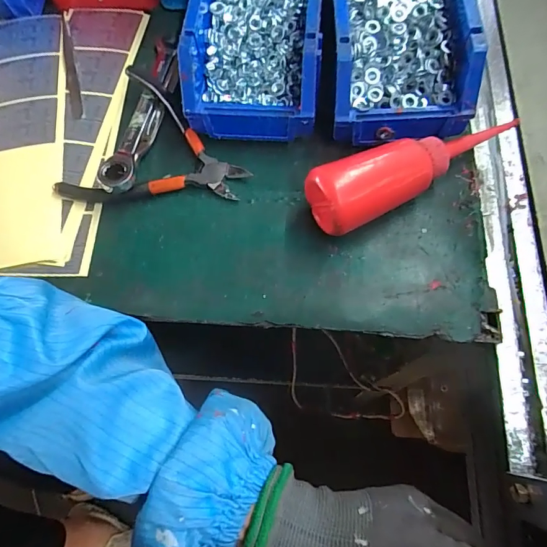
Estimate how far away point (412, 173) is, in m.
0.273
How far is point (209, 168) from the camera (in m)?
0.320
